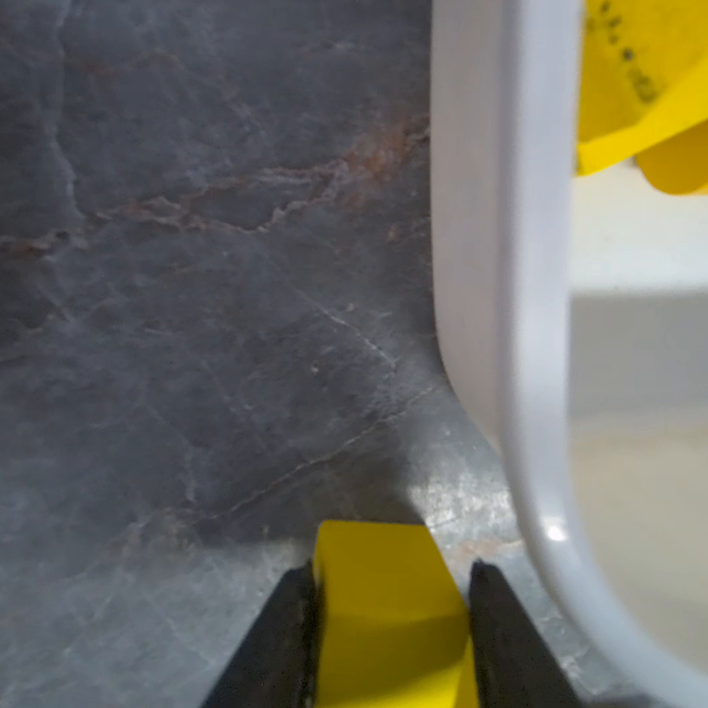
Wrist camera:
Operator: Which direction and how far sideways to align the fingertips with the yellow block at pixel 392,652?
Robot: Right: 0.2 cm
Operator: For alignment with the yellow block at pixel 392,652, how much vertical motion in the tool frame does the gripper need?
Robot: Down: 0.2 cm
